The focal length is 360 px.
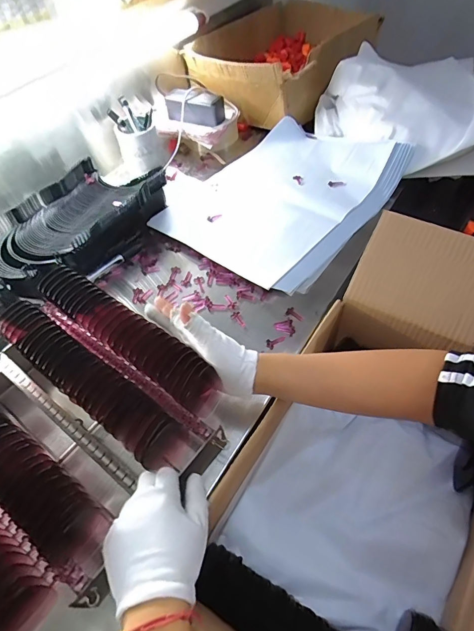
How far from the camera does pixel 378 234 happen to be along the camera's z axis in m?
0.52

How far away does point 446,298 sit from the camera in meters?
0.51

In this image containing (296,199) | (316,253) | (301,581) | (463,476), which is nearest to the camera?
(301,581)

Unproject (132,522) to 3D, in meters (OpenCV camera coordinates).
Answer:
(-0.093, 0.186, 0.317)

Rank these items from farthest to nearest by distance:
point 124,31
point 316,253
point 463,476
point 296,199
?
point 124,31, point 296,199, point 316,253, point 463,476

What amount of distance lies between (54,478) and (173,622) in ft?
0.53

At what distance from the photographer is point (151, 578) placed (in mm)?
281

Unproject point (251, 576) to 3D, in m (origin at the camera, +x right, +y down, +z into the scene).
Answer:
(0.017, 0.297, 0.392)

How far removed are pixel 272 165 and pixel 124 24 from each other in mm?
411

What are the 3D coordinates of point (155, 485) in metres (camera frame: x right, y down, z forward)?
(-0.077, 0.164, 0.342)

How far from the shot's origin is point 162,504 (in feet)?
1.07

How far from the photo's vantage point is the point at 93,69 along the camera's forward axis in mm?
846

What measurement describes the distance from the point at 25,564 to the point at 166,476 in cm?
13.5

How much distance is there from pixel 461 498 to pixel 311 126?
2.671 feet

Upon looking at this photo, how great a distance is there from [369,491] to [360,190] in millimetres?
532

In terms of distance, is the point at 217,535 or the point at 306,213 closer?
the point at 217,535

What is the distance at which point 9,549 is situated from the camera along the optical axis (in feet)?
1.06

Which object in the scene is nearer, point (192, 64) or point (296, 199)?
point (296, 199)

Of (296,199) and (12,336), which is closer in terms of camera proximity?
(12,336)

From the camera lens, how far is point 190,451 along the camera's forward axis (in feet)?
1.64

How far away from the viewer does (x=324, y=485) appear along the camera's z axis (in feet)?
1.56

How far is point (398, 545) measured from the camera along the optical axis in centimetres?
41.7

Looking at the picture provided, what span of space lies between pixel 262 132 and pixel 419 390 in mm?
788
